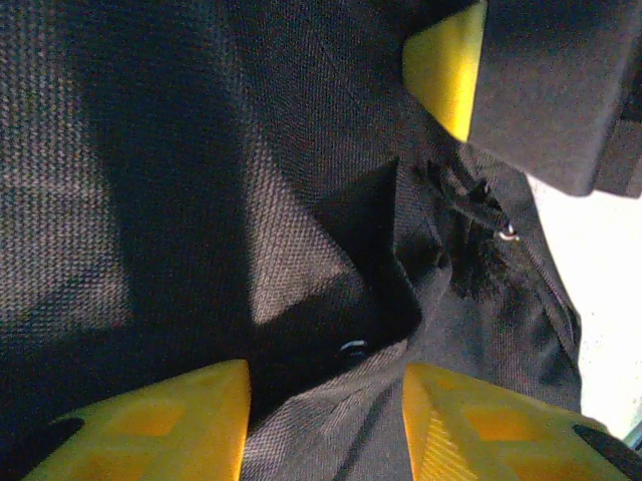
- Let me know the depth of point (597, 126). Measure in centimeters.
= 9.1
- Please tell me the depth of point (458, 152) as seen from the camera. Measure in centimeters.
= 14.8
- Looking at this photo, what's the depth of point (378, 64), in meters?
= 0.120
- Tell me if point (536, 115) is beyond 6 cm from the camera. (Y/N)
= Y
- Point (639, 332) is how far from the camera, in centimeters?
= 35.7
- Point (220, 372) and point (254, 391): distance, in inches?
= 0.8
